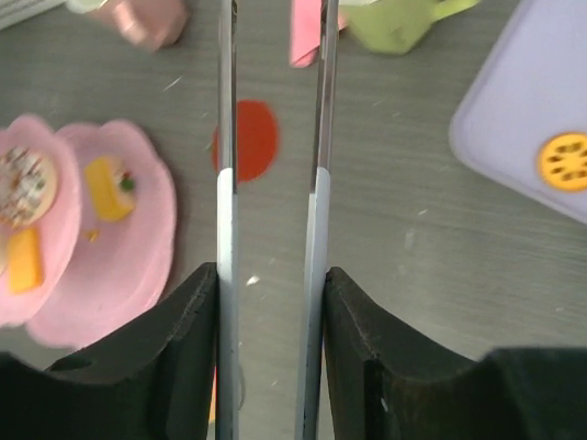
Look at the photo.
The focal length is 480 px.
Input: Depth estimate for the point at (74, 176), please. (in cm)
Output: Depth: 40.7 cm.
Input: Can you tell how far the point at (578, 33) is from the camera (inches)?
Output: 14.6 in or so.
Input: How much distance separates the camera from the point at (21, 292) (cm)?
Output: Somewhere near 42.0 cm.
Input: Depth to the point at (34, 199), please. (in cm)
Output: 41.5 cm, roughly.
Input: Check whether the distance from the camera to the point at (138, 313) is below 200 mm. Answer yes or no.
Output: no
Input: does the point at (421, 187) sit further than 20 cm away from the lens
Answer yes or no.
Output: yes
